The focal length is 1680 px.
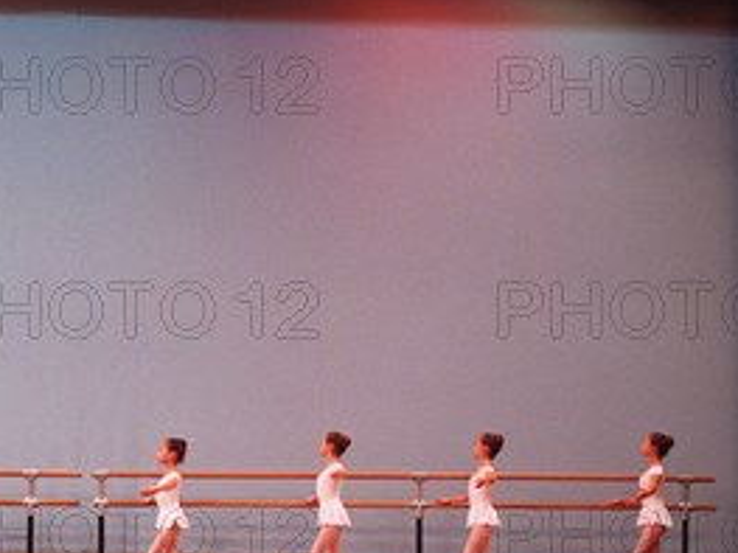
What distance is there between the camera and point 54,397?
1181 cm

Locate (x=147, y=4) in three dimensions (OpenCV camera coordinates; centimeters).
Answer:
(-160, -197, 1221)

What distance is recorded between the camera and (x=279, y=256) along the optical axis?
12133 millimetres

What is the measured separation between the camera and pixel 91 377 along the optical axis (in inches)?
467

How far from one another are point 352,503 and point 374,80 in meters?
3.12

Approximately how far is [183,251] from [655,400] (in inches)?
140

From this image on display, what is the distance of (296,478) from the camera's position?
11893mm

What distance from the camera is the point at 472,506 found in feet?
36.9

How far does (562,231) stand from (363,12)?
7.07ft

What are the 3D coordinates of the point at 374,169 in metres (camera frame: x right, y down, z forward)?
(0.04, -0.77, 12.31)

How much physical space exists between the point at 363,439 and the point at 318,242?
145cm

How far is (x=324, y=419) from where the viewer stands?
12.0 meters

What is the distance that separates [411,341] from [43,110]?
3.12m

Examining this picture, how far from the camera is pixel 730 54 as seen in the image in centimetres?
1275

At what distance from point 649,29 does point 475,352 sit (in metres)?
2.73

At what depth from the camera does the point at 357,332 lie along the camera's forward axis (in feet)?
39.8

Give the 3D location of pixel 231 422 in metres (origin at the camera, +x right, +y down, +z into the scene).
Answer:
(-0.98, 1.04, 11.96)

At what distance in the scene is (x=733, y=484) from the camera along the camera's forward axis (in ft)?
40.6
